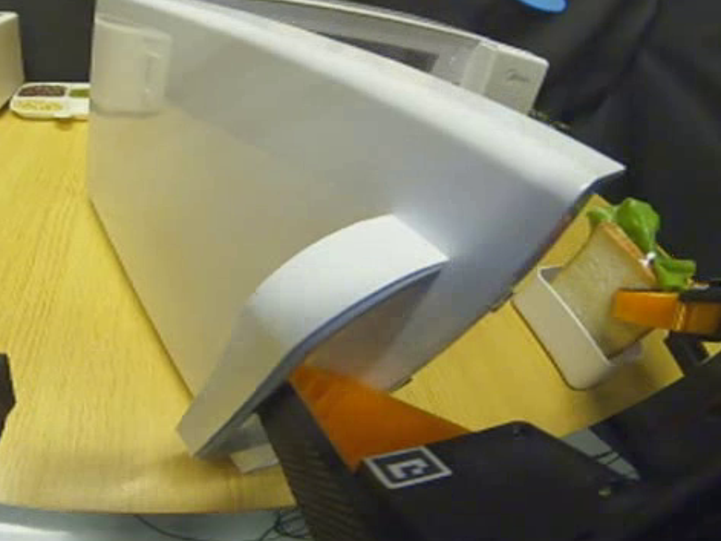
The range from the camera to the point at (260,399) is 14.0 centimeters.
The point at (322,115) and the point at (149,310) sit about 20.8 centimeters from each other.
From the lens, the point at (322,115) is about 13.8 centimeters away.
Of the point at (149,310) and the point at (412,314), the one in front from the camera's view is the point at (412,314).
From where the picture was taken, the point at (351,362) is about 14.8 centimeters away.
